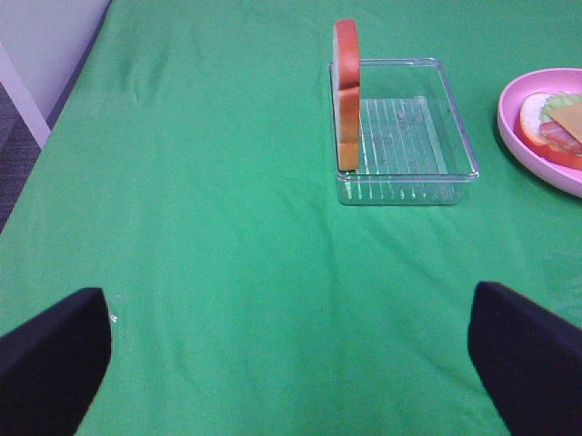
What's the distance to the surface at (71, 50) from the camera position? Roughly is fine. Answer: 0.63 m
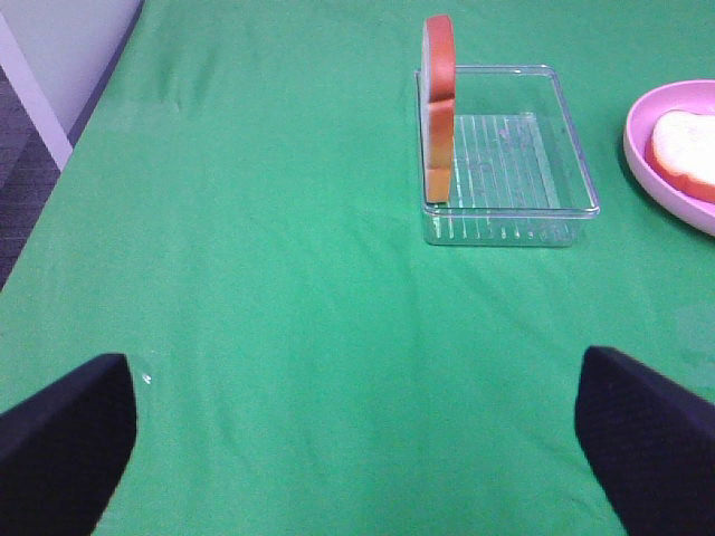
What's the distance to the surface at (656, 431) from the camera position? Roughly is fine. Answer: 0.09 m
